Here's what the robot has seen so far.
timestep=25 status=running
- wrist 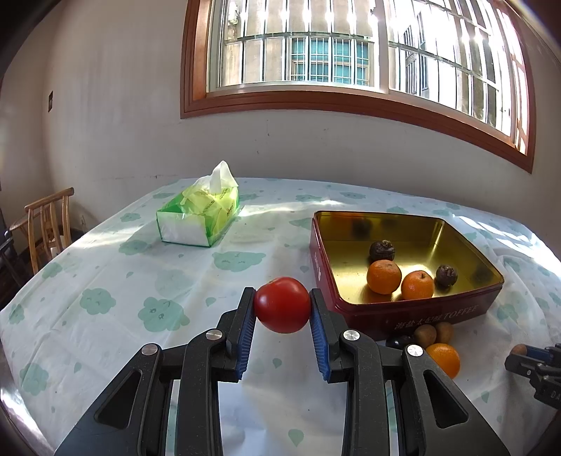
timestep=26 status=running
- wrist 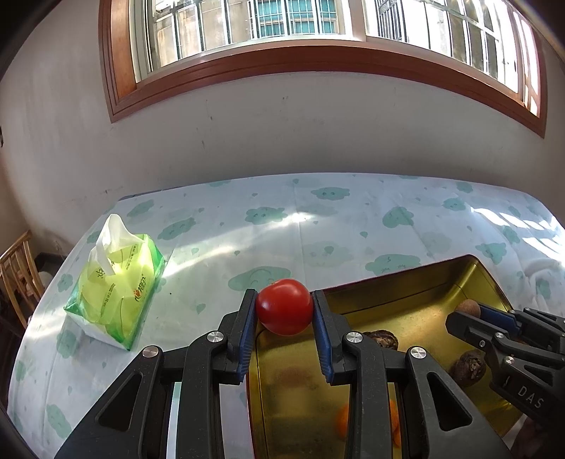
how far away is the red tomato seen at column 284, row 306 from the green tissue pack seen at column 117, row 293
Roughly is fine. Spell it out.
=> Seven inches.
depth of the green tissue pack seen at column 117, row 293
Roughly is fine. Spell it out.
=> Seven inches.
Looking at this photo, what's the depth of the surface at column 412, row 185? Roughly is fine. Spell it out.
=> Fifteen inches.
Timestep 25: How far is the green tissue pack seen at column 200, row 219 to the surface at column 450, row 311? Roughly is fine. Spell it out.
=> Thirteen inches.
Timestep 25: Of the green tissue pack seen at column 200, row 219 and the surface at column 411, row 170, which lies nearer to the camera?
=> The green tissue pack seen at column 200, row 219.
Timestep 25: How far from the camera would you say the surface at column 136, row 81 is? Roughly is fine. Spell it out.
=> Twenty-five inches.
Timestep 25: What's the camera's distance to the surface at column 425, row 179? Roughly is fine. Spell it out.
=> Twenty-four inches.
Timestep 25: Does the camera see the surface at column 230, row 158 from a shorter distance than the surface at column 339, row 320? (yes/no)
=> No.
